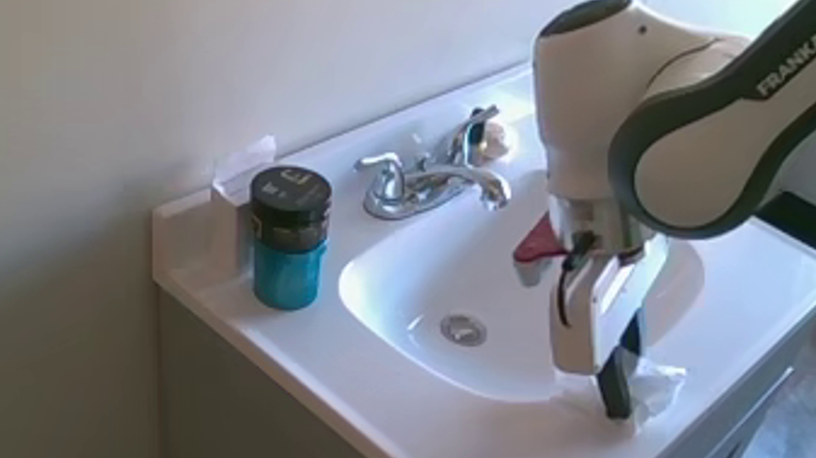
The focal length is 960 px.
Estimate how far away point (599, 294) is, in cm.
72.0
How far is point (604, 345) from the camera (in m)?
0.74
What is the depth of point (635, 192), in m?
0.61
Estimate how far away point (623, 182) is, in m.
0.62
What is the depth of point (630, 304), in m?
0.78
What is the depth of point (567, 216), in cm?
73.4
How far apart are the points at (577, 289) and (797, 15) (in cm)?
24.5
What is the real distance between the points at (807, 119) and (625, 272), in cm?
23.6
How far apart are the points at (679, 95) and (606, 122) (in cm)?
9.8
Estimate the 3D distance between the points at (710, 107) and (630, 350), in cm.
31.7
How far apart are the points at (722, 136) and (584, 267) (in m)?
0.18
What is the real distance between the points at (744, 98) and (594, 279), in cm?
19.2
